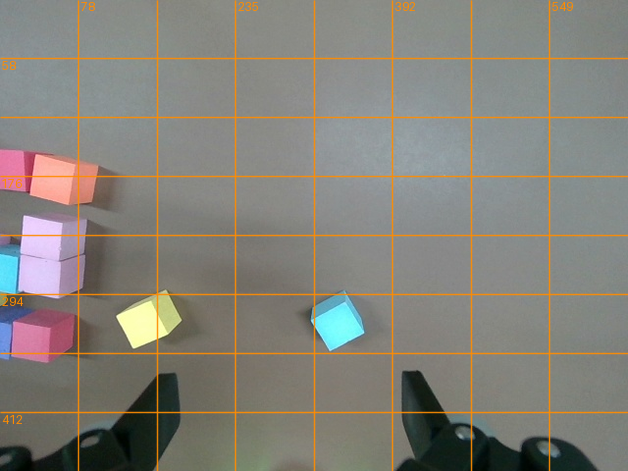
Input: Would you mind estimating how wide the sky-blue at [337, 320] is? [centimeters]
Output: 6.9 cm.
